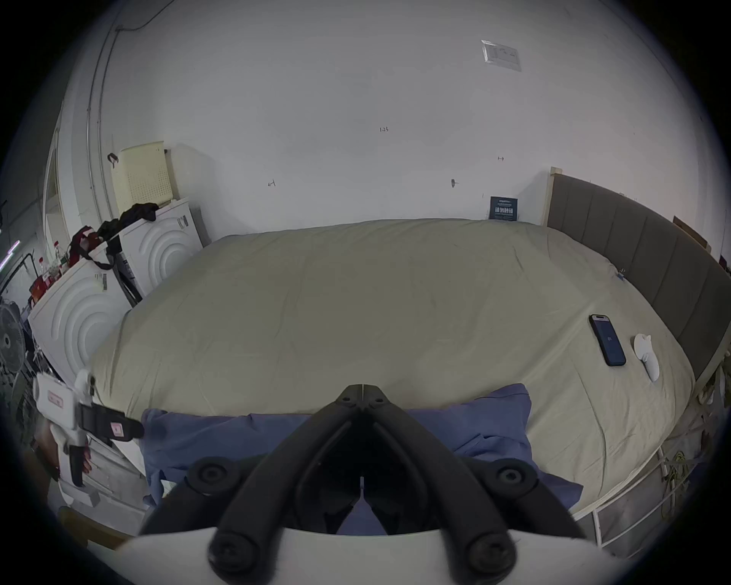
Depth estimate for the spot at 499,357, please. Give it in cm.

Around 32.4 cm

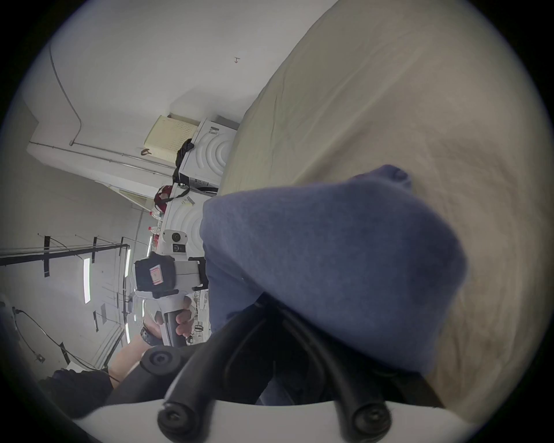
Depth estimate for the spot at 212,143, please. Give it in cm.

Around 117.3 cm

